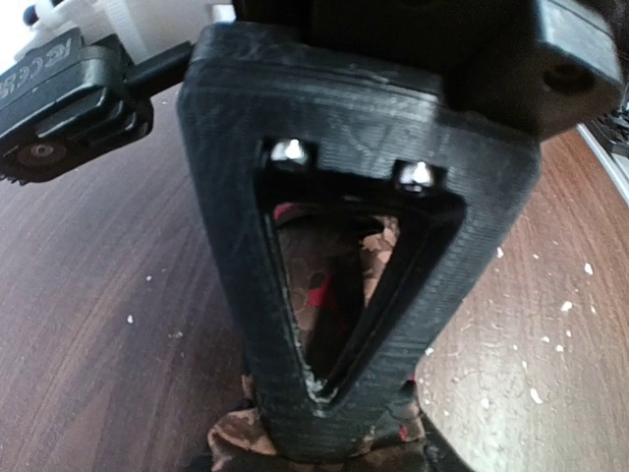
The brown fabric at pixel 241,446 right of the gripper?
No.
